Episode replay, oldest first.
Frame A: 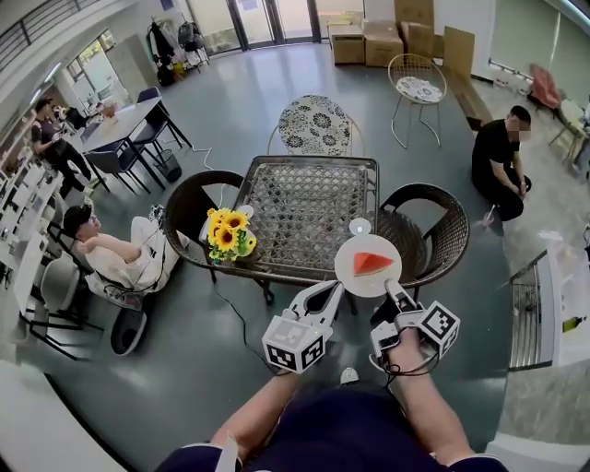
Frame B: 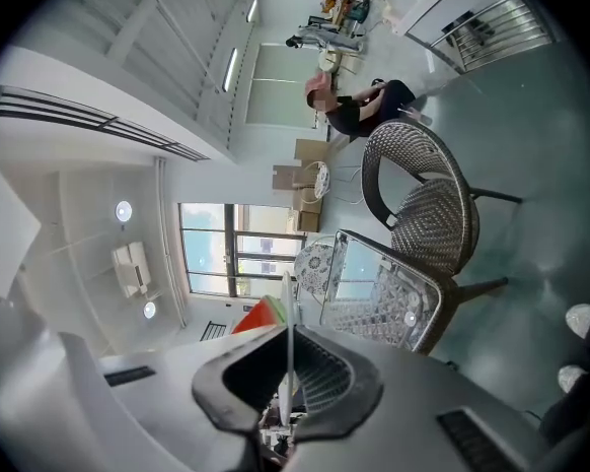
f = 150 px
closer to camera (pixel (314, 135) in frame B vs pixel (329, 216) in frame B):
pixel (329, 216) in frame B
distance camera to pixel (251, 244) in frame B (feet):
15.5
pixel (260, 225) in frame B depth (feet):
15.2
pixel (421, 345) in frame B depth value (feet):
0.7
